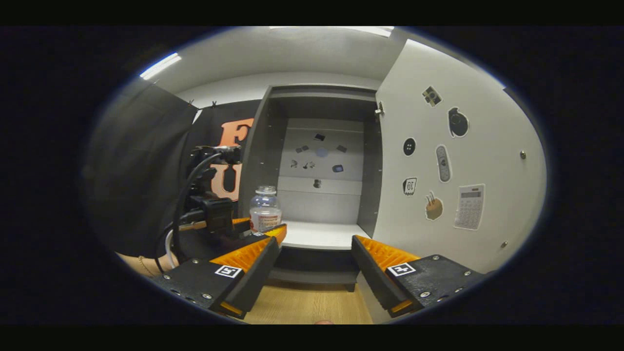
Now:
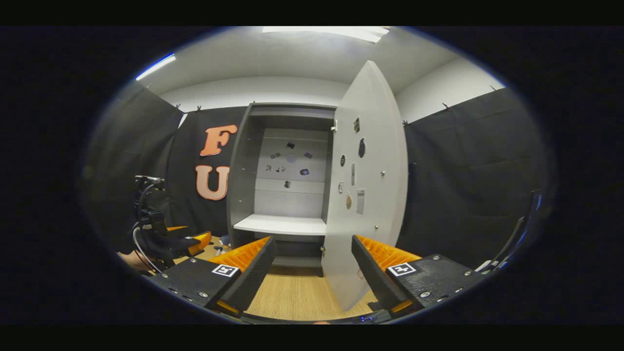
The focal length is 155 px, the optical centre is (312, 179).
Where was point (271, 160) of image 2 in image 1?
[297, 154]
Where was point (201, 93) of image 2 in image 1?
[214, 90]
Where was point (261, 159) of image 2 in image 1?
[284, 153]
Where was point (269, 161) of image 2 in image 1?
[295, 156]
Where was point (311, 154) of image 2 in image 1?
[345, 147]
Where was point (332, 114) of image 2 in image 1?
[371, 96]
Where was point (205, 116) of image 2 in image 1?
[221, 111]
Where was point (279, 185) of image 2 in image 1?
[307, 184]
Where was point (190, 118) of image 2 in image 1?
[205, 114]
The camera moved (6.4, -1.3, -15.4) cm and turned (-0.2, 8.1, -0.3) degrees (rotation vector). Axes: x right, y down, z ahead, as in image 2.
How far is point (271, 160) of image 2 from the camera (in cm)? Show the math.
Same point in image 1: (297, 154)
Lens distortion: small
With the camera's turn undone = (297, 154) rotated by (0.2, -8.1, 0.3) degrees = (275, 153)
Parallax in y = 153 - 160 = -7 px, too small to triangulate
Depth by eye ≈ 89.5 cm
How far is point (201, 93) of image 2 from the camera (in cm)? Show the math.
Same point in image 1: (214, 90)
Lens distortion: too large to triangulate
Depth by eye ≈ 146.1 cm
